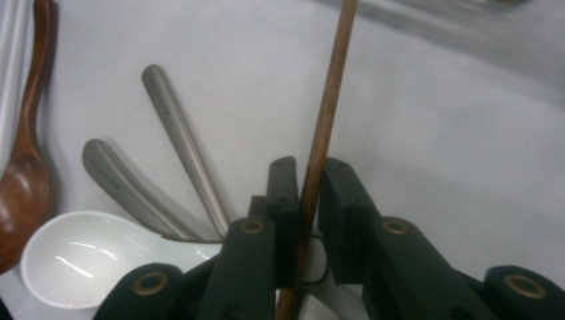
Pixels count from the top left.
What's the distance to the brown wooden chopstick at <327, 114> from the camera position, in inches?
4.4 in
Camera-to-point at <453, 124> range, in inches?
4.3 in
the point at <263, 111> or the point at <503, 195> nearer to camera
the point at <503, 195>
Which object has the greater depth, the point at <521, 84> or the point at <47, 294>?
the point at <47, 294>
